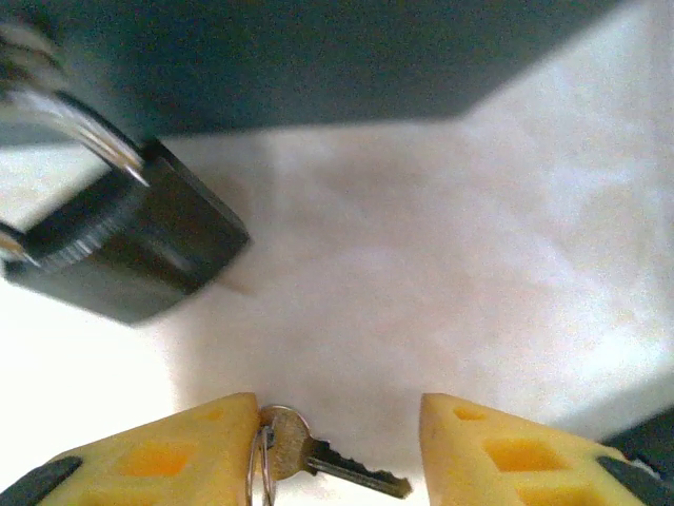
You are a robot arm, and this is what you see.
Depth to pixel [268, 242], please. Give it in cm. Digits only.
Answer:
9.3
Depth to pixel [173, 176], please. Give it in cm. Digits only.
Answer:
6.5
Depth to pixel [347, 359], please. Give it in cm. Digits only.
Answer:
9.7
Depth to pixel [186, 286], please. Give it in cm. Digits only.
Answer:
8.0
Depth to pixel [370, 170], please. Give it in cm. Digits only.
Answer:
9.4
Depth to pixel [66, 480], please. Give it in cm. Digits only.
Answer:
5.9
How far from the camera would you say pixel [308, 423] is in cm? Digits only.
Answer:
9.8
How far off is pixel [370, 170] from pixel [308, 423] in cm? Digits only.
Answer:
6.1
